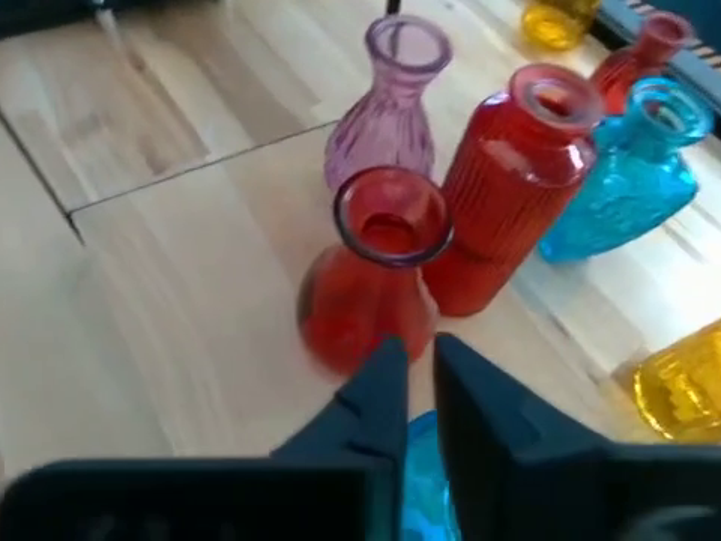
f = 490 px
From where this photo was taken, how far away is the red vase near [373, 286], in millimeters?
187
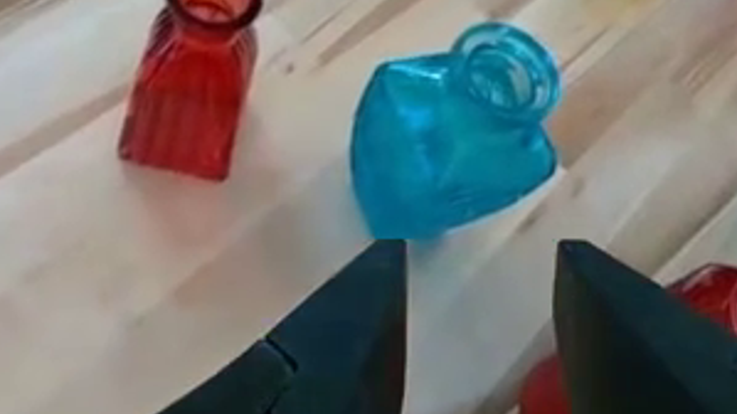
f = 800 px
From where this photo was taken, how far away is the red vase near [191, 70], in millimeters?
320
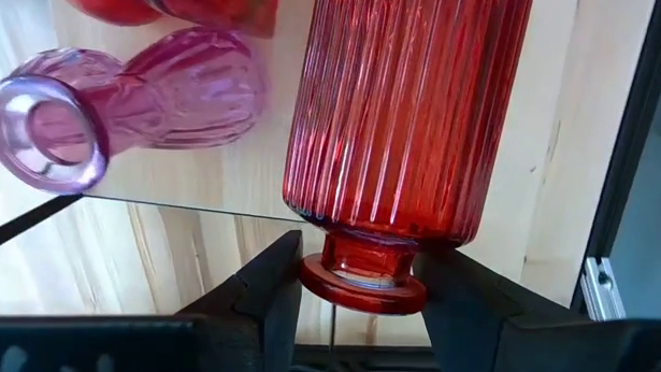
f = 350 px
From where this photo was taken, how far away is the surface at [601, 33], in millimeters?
247
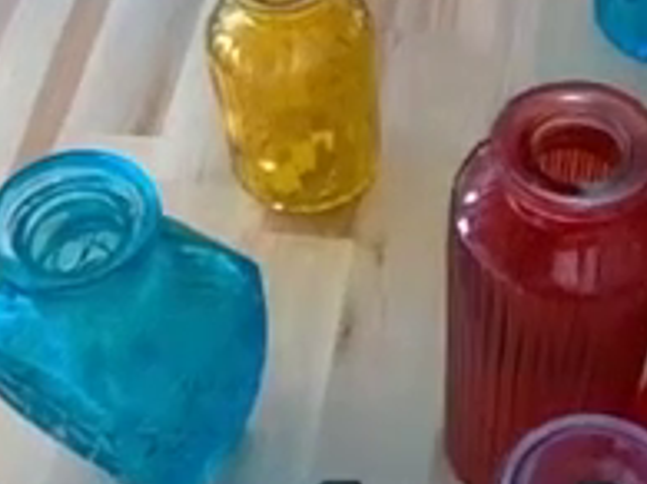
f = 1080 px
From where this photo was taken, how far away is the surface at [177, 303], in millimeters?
296
